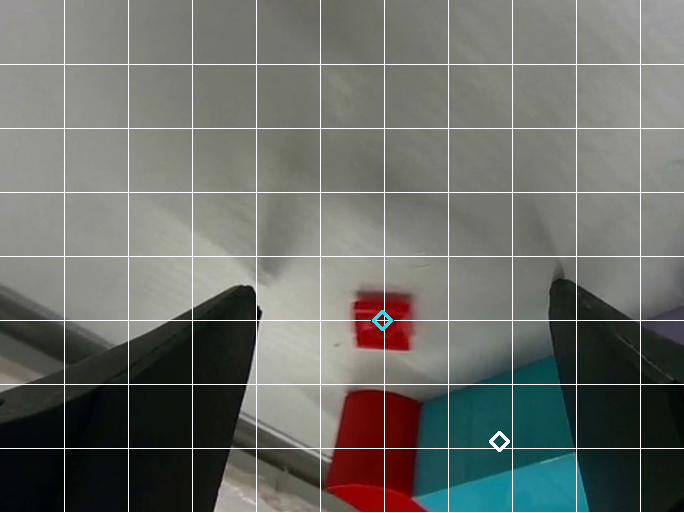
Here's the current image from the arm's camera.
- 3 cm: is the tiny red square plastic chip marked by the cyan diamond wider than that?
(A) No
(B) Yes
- (A) No
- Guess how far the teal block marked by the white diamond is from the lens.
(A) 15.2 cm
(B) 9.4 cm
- (A) 15.2 cm
